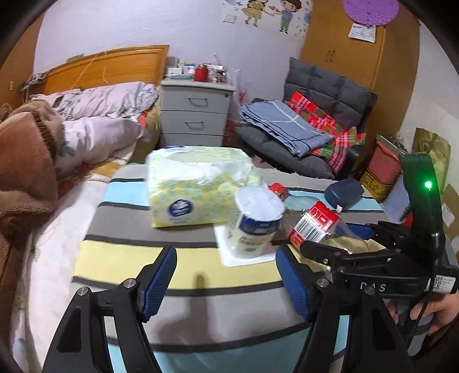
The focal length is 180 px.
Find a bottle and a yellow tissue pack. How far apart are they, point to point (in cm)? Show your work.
Bottle: at (306, 219), depth ≈ 16.4 cm
Yellow tissue pack: at (193, 183), depth ≈ 15.4 cm
Gap in the image plane ≈ 11.5 cm
Depth gap = 16.4 - 15.4 = 1.0 cm
Straight-line distance = √(gap in the image plane² + depth gap²) = √(11.5² + 1.0²) = 11.5 cm
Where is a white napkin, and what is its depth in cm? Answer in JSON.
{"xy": [227, 258], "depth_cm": 16.6}
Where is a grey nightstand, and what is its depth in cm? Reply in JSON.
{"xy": [193, 108], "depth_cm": 82.6}
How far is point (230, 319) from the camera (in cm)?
12.2
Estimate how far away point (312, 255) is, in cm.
13.9
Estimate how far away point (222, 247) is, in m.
0.174
